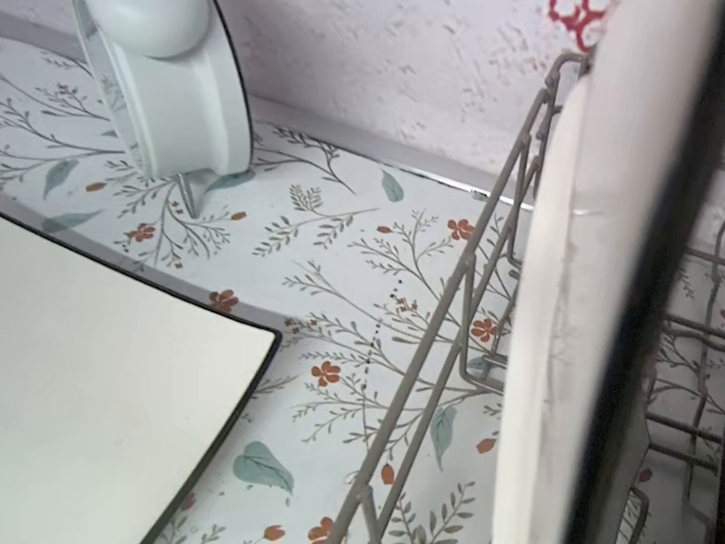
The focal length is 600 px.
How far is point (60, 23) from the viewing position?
564 mm

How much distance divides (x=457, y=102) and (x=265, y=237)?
163 mm

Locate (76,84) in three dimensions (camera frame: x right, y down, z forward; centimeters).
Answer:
(-18.5, -11.9, 49.5)

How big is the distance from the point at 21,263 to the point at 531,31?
0.312 m

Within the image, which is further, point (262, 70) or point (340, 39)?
point (262, 70)

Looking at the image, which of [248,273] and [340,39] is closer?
[248,273]

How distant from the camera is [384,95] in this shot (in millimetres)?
463

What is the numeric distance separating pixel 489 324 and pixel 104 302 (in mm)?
200

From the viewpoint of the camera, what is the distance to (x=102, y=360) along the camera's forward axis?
339 mm

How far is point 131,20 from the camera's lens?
0.321m

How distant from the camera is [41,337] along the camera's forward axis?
1.150 feet

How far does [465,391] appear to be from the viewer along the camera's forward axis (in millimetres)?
317

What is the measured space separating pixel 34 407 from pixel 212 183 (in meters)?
0.158

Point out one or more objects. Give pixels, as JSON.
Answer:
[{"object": "white square plate", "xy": [607, 284]}]

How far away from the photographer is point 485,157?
446 mm

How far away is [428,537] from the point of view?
0.272m

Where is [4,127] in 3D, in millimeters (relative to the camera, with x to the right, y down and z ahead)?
(-215, -83, 468)

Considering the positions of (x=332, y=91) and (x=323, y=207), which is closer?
(x=323, y=207)
